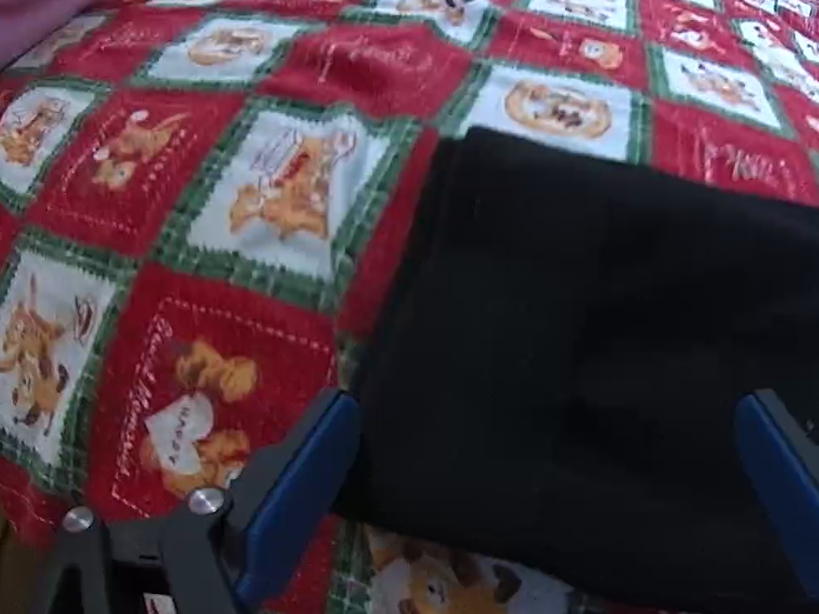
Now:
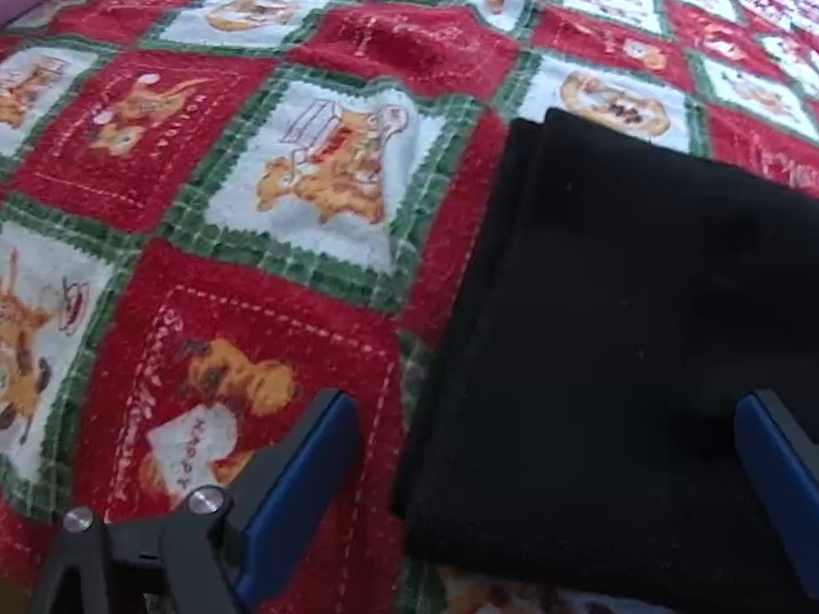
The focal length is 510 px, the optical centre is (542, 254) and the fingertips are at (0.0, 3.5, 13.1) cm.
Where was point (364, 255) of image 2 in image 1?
[314, 266]
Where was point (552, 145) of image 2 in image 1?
[464, 164]
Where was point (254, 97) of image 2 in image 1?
[228, 129]
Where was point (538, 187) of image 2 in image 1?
[451, 203]
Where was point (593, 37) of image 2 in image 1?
[550, 40]
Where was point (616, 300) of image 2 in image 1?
[511, 304]
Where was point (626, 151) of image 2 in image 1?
[536, 164]
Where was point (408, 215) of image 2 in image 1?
[348, 231]
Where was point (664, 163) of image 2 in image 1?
[572, 172]
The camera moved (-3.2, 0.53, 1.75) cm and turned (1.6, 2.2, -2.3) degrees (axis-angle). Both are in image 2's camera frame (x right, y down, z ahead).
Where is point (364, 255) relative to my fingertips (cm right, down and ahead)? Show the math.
Same point in image 1: (314, 266)
Lens distortion: too large to triangulate
Estimated depth: about 13.7 cm
Right of the camera: about -5.0 cm
Down from the camera: about 0.0 cm
Offset = (right, down, depth) - fingertips = (-5.0, 0.0, 13.7) - (0.0, 3.5, 13.1) = (-5.0, -3.5, 0.6) cm
Would the fingertips close on that exact spot? no
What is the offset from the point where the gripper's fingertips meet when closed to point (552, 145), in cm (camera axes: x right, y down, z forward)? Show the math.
Same point in image 1: (464, 164)
Lens distortion: small
With the camera's turn undone = (464, 164) rotated by (-1.6, -2.2, 2.3) degrees = (448, 175)
Disparity in x = 448 - 552 = -104 px
Pixels from centre = 448 - 542 = -94 px
Depth = (focal length * move right - pixels from centre * move ahead) / disparity = (510 * (-3.2) - (-94) * 1.75) / (-104) = (-1632 - (-164.5)) / (-104) = -1467.5 / (-104) = 14.1 cm
Right of the camera = (x - centre x) * depth / focal length = (552 - 542) * 14.1 / 510 = 0.3 cm
Down from the camera = (y - centre y) * depth / focal length = (145 - 254) * 14.1 / 510 = -3.0 cm
Offset = (right, down, depth) - fingertips = (0.3, -3.0, 14.1) - (0.0, 3.5, 13.1) = (0.3, -6.5, 1.0) cm
Would the fingertips close on that exact spot? no
